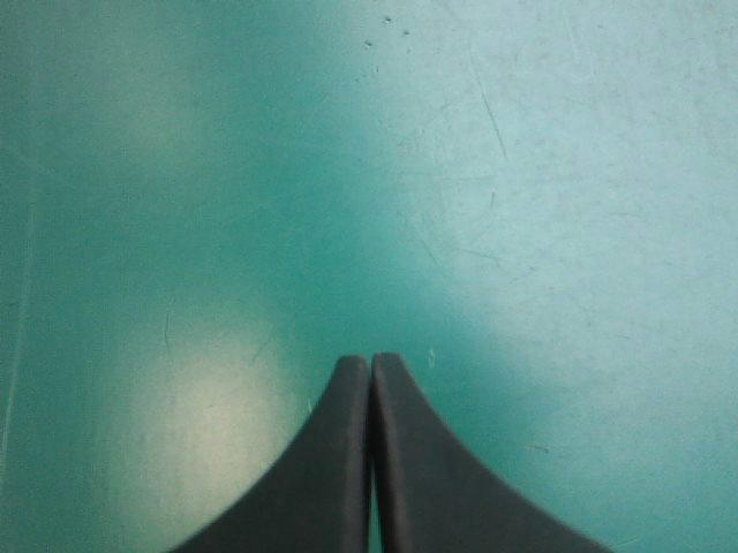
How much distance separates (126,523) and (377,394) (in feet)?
0.628

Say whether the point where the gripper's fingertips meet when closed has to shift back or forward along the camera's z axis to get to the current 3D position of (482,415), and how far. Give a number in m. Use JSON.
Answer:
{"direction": "forward", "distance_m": 0.102}

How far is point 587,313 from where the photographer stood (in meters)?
0.221

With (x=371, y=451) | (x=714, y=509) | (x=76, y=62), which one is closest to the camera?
(x=371, y=451)

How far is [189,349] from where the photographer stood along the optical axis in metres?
0.242

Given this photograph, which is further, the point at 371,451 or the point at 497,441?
the point at 497,441

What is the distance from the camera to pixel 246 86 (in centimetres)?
25.4

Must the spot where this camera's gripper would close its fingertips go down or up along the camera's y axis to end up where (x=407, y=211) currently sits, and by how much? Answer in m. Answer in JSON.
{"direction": "up", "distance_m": 0.047}

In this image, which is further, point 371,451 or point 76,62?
point 76,62

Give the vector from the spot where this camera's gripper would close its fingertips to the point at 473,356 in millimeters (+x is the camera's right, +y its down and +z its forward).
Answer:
(41, 11, 105)

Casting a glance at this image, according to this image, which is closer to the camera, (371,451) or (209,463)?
(371,451)

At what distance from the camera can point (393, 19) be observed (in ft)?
0.814

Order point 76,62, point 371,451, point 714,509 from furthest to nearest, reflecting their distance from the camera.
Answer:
point 76,62
point 714,509
point 371,451

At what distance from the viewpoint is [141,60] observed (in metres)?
0.264

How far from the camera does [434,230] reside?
23.4 cm

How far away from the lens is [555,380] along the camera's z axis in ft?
0.721

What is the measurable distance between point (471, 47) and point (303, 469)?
20.8 cm

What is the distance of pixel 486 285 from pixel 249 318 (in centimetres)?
9.9

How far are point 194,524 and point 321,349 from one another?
8.6 cm

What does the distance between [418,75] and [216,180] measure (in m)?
0.098

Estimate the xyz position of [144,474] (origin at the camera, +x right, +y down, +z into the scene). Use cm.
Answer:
(-9.0, 9.3, 23.7)

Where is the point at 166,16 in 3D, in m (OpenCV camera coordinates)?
(-0.091, -0.107, 0.265)

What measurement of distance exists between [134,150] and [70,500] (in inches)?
5.97

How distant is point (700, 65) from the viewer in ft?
0.745

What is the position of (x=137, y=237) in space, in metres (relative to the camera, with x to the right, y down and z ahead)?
(-0.100, -0.005, 0.252)

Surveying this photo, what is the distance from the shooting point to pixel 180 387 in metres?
0.240

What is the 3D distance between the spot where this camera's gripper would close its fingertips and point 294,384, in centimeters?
12.0
